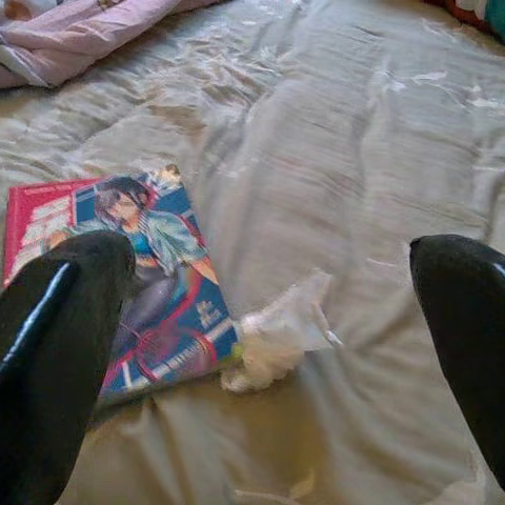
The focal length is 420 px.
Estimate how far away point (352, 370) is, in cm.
30.4
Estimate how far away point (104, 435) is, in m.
0.256
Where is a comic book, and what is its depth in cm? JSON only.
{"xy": [176, 334], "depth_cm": 28.9}
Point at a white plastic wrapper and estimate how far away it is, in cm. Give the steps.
Position in the image: (288, 328)
Opposite edges: (263, 308), (296, 366)
Apparent span = sqrt((296 - 263)^2 + (366 - 308)^2) = 67 px
Physical span ≈ 4.6 cm
Distance from the camera = focal length * physical span / apparent span = 420 * 4.6 / 67 = 28.8 cm
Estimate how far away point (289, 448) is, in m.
0.263
